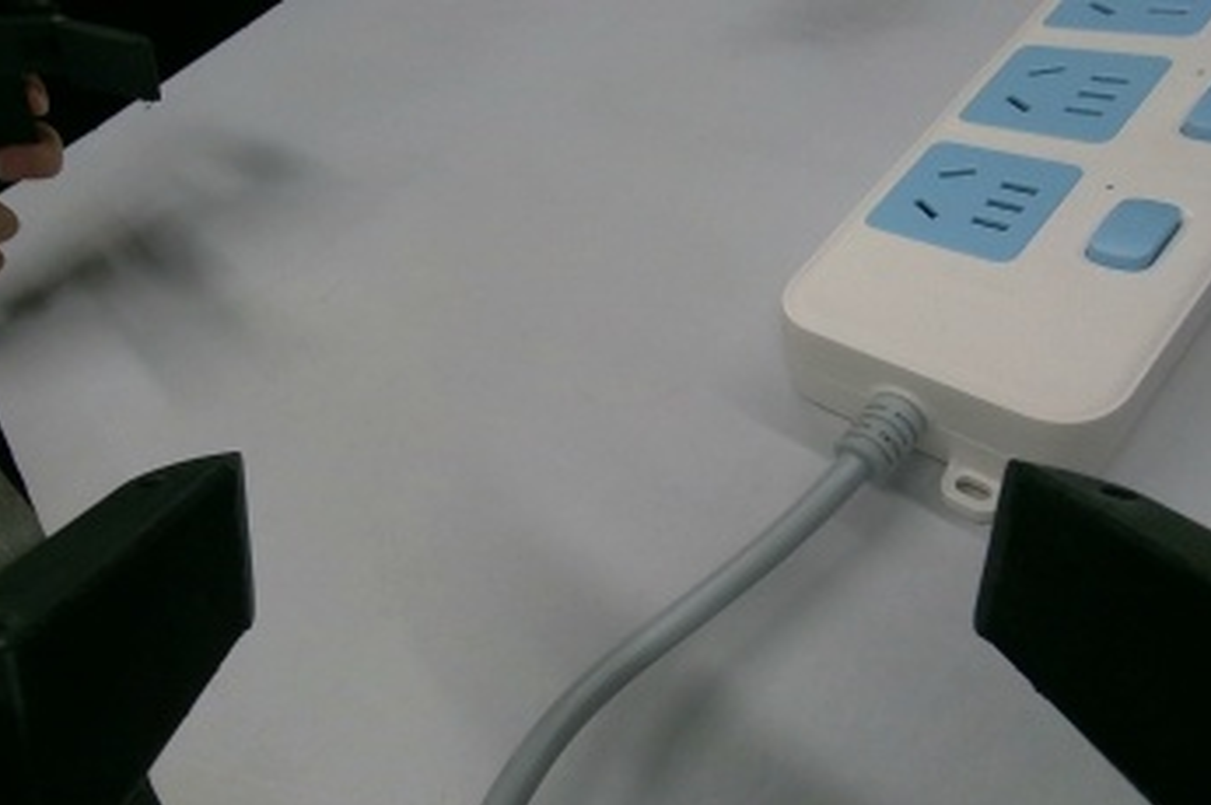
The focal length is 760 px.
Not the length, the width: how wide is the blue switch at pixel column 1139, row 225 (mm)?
Probably around 11 millimetres.
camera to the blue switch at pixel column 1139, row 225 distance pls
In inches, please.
6.0 inches or so.
